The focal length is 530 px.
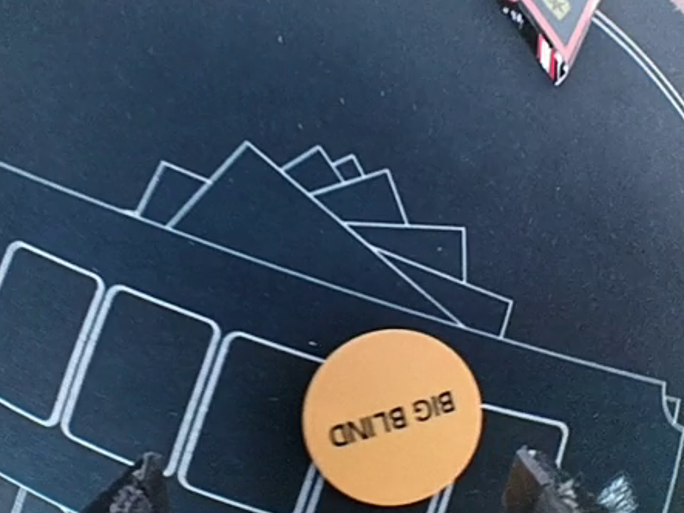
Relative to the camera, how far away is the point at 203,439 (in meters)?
0.13

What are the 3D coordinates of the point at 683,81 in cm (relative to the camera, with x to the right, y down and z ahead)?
(14.6, -7.1, 18.2)

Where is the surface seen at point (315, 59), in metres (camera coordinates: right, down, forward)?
(-0.008, -0.063, 0.160)

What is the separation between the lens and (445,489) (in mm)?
137

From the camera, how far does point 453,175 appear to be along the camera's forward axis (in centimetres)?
15.7

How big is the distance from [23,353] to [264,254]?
3.00 inches

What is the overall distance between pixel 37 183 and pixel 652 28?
0.806 ft

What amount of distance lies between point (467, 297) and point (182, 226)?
84mm

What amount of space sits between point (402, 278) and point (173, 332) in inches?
2.56

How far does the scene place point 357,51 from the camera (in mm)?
162

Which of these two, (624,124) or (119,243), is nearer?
(119,243)

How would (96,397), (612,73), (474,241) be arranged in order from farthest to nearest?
1. (612,73)
2. (474,241)
3. (96,397)

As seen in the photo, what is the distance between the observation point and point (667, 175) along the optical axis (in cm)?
16.9

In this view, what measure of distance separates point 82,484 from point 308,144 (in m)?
0.12

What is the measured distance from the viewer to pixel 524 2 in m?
0.17

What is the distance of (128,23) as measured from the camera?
0.15m

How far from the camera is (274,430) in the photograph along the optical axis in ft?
0.44

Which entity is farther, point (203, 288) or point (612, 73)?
point (612, 73)

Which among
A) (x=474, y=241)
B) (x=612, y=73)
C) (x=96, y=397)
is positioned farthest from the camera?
(x=612, y=73)

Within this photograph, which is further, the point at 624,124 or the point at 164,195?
the point at 624,124

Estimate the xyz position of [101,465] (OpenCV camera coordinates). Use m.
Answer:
(-0.065, 0.058, 0.126)

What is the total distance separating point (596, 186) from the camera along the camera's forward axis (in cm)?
16.3

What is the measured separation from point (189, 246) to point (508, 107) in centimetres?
11.2
